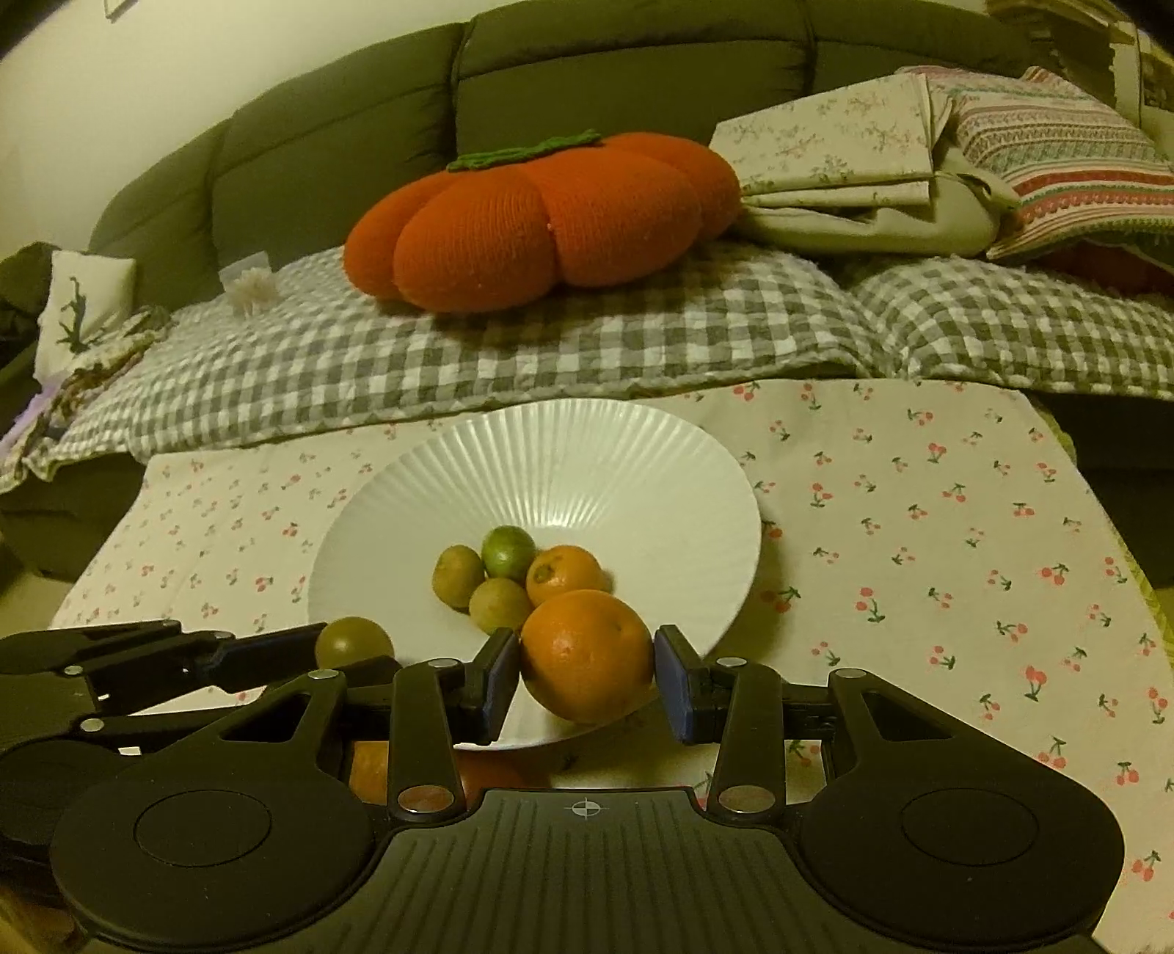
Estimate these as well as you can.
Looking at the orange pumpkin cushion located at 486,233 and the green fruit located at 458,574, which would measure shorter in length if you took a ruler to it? The green fruit
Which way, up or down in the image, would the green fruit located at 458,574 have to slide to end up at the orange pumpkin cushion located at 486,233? Up
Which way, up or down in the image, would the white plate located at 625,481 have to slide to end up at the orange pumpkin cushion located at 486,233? Up
